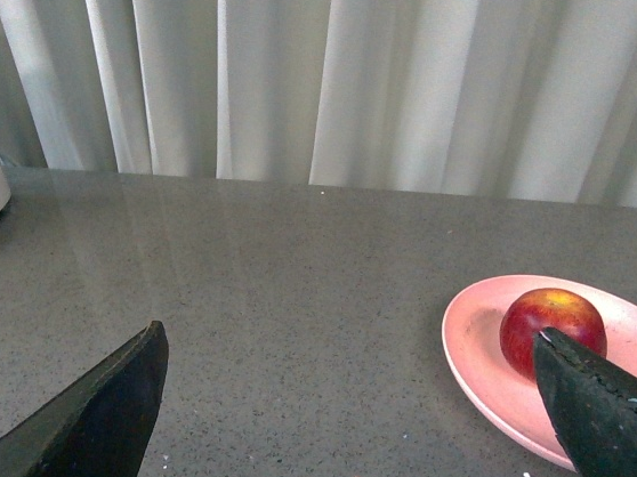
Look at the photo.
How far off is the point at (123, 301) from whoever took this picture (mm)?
About 480 millimetres.
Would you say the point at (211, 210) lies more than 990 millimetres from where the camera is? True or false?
false
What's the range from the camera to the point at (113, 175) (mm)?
It's roughly 789 millimetres from the lens.
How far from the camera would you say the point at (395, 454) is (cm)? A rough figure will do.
Looks like 33 centimetres.
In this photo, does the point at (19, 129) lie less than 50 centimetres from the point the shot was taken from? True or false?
false
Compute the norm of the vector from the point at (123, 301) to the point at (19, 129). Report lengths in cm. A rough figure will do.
Around 50 centimetres, point to point.
